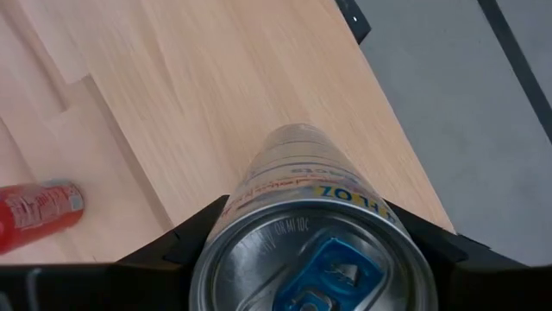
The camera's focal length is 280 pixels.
What is the direct line distance between the tall can at 304,250 and the spot at pixel 549,234 (millimetres)? Number only.
1741
Checking: how far is the spot at pixel 549,234 from my camera right now (millimetres)? Number only.
1248
What depth would a depth sensor at the camera report for the tall can at 304,250 (millimetres)? Number only.
64
